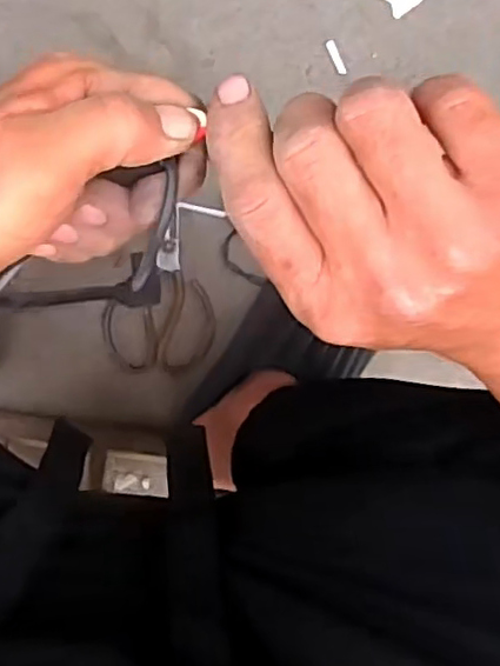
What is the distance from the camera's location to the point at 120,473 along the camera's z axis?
2.453 feet

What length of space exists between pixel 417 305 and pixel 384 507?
293 millimetres

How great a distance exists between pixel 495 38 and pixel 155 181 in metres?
0.616

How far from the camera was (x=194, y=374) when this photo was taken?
0.737 meters

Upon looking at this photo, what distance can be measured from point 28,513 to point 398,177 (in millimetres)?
319

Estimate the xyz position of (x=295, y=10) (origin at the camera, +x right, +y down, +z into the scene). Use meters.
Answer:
(0.046, -0.318, 0.678)

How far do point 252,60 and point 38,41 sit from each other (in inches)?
8.24

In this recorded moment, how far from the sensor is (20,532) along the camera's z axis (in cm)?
41.9

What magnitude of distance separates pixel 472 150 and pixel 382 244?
0.120 ft

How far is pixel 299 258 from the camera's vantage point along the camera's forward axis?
0.220m

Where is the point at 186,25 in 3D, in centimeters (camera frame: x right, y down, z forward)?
(-6.0, -29.8, 65.7)

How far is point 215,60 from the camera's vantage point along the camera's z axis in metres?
0.669

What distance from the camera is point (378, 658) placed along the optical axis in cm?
42.5

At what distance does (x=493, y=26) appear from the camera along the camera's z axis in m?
0.720

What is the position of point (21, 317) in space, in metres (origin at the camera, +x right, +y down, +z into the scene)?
(-0.223, -0.016, 0.683)

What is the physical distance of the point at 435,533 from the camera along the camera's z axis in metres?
0.454

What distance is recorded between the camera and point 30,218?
0.201 metres
